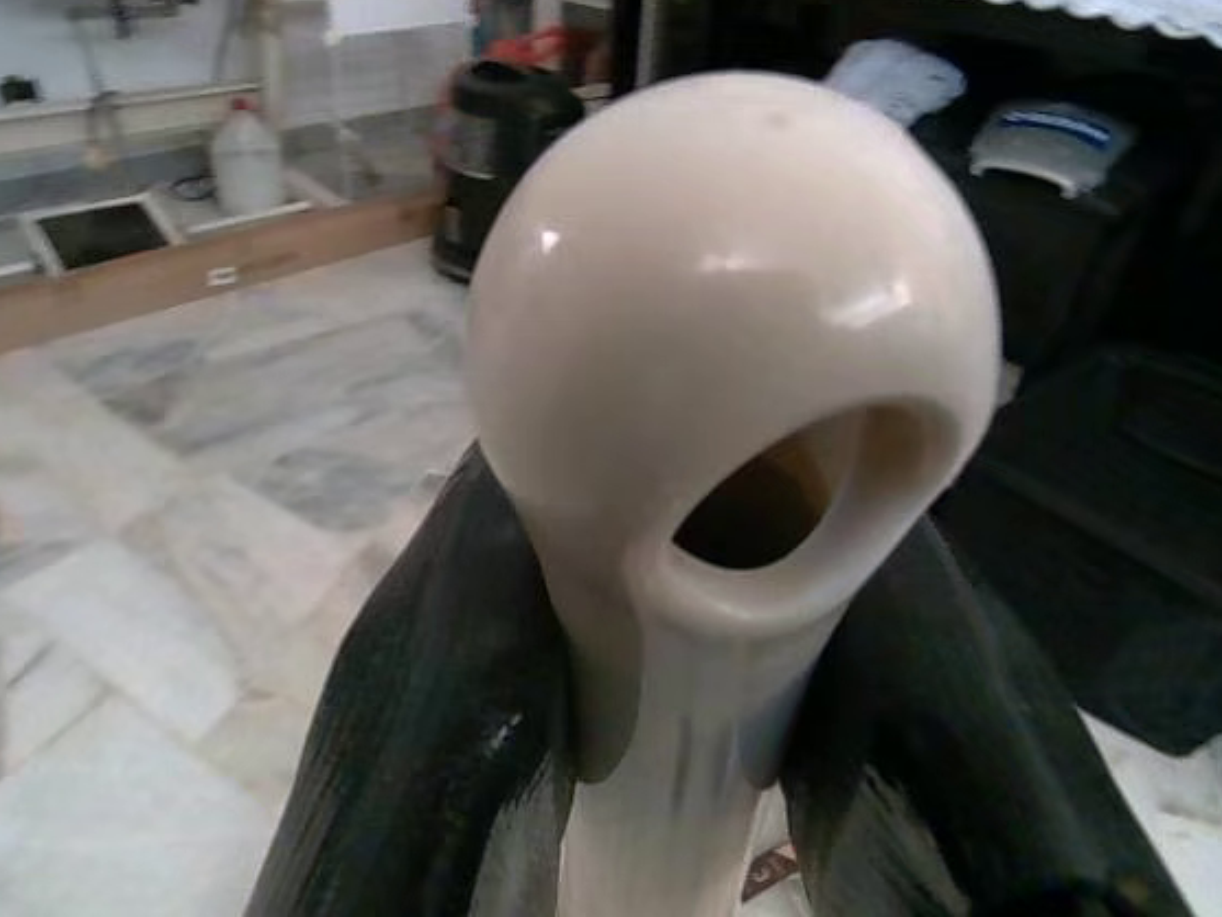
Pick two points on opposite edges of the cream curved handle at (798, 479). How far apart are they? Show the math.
Real size ≈ 3.1 cm
Opposite edges: (527, 527), (970, 450)
Apparent size = √((970 − 527)² + (527 − 450)²) = 450 px
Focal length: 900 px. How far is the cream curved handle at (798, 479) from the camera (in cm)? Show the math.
Distance from the camera = focal length × real size ÷ apparent size = 900 × 3.1 ÷ 450 = 6.2 cm
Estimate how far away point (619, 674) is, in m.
0.065
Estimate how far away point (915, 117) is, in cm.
132.3
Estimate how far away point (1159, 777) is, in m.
0.951
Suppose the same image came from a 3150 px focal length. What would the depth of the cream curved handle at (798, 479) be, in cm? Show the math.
Distance from the camera = focal length × real size ÷ apparent size = 3150 × 3.1 ÷ 450 = 21.7 cm
